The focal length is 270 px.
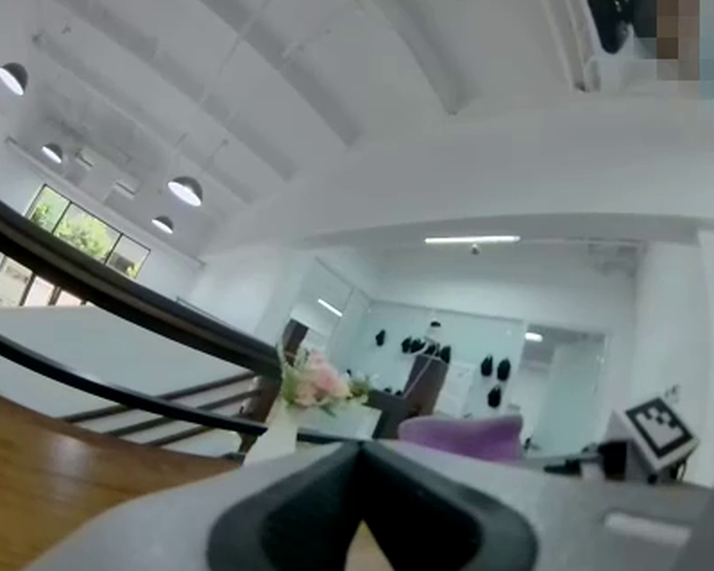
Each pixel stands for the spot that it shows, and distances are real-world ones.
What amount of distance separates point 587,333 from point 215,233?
724.1 cm

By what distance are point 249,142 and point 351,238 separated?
9.970 ft

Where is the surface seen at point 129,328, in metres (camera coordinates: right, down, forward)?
(-1.559, 0.264, 1.501)

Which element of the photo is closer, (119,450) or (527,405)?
(119,450)

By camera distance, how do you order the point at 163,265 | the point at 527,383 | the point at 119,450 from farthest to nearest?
1. the point at 163,265
2. the point at 527,383
3. the point at 119,450

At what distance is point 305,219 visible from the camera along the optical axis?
3377 millimetres

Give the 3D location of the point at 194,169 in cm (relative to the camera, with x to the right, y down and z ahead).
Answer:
(-329.1, -245.1, 486.2)

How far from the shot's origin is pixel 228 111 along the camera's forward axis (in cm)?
377.6

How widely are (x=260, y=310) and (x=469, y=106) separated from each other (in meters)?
3.723

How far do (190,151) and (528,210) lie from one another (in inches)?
220.59

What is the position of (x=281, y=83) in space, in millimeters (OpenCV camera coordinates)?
(-1010, -2839, 3269)

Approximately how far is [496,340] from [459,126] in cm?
296.4

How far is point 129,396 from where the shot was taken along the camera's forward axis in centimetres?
55.6

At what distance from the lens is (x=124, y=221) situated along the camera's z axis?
4640 millimetres

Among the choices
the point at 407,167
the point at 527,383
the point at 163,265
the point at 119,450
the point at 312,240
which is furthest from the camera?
the point at 163,265

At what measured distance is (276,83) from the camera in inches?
129.00

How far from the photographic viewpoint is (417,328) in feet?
15.362

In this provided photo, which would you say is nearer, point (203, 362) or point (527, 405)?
point (203, 362)

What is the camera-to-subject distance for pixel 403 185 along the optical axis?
247.9cm

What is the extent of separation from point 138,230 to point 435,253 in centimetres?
619.6

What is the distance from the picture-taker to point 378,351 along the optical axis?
4.902 m

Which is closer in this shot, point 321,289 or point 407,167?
point 407,167

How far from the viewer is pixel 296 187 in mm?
4321
